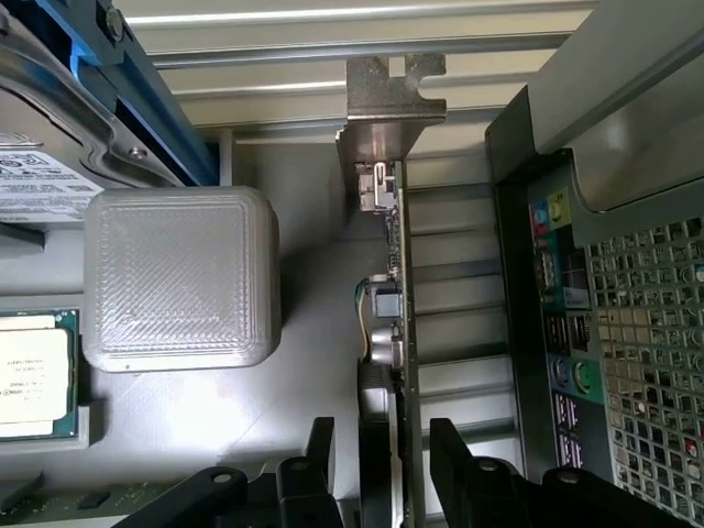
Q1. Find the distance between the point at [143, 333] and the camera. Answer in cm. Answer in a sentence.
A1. The point at [143, 333] sits about 6.3 centimeters away.

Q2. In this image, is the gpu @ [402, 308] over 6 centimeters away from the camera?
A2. Yes.

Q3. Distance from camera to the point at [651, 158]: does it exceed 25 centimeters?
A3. No.

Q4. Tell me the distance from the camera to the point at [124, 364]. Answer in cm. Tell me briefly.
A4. Roughly 6.3 centimeters from the viewpoint.

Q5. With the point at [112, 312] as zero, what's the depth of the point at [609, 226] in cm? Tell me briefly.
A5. Around 8.8 centimeters deeper.

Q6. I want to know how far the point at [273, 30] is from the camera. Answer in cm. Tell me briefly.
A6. Approximately 22.2 centimeters.

